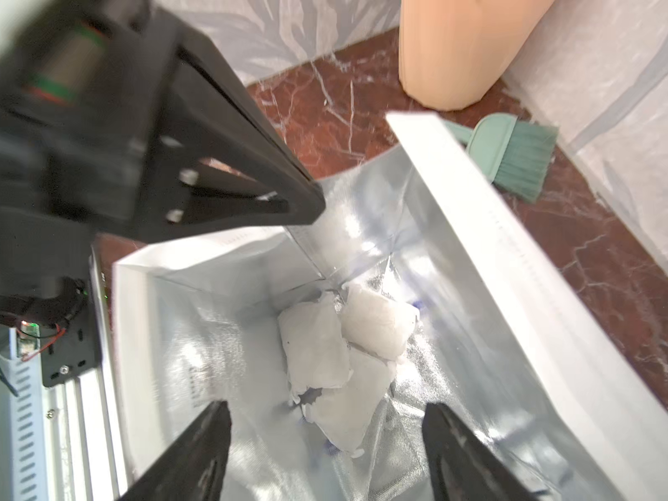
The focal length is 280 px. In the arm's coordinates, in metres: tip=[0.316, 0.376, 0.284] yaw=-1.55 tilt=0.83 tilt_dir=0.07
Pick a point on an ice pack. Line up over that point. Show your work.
Ice pack: pixel (316, 342)
Spot straight below the gripper: (338, 382)
Gap right in the image ≈ -0.026 m
Gap up in the image ≈ 0.042 m
Image right, in the arm's axes = (cos(yaw), sin(yaw)) = (cos(-1.55), sin(-1.55)) = (0.021, -1.000)
Image up, in the arm's axes = (-sin(yaw), cos(yaw)) = (1.000, 0.021)
Move = gap right × image right + gap up × image up = -0.026 × (0.021, -1.000) + 0.042 × (1.000, 0.021) = (0.041, 0.027) m
New position = tip + move = (0.316, 0.376) + (0.041, 0.027) = (0.357, 0.403) m
Distance to move = √(0.041² + 0.027²) = 0.049 m
Lined up before the move (within 0.02 m)? 0.049 ≥ 0.02, so no
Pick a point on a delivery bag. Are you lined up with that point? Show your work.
Delivery bag: pixel (497, 269)
Spot straight below the gripper: (338, 382)
Gap right in the image ≈ 0.065 m
Gap up in the image ≈ 0.046 m
Image right, in the arm's axes = (cos(yaw), sin(yaw)) = (cos(-1.55), sin(-1.55)) = (0.021, -1.000)
Image up, in the arm's axes = (-sin(yaw), cos(yaw)) = (1.000, 0.021)
Move = gap right × image right + gap up × image up = 0.065 × (0.021, -1.000) + 0.046 × (1.000, 0.021) = (0.047, -0.064) m
New position = tip + move = (0.316, 0.376) + (0.047, -0.064) = (0.363, 0.312) m
Distance to move = √(0.047² + (-0.064)²) = 0.079 m
Lined up (within 0.02 m)? 0.079 ≥ 0.02, so no
